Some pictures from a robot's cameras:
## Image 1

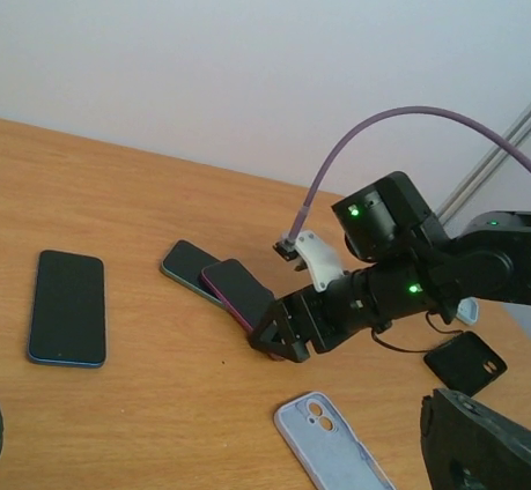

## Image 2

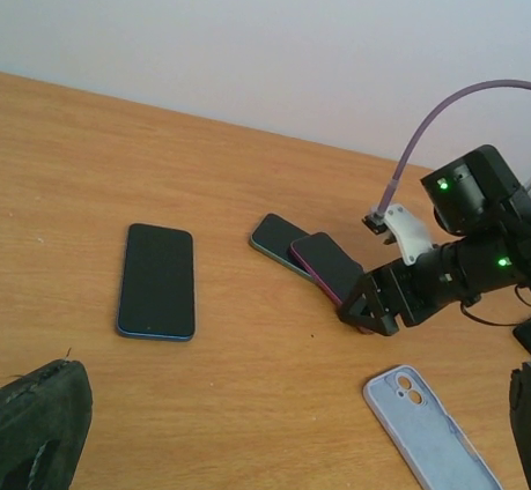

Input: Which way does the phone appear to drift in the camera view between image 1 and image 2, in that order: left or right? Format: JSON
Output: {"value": "right"}
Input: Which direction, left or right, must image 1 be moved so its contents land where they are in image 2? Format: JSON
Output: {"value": "right"}
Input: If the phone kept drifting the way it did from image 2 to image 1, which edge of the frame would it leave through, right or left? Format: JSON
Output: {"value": "left"}
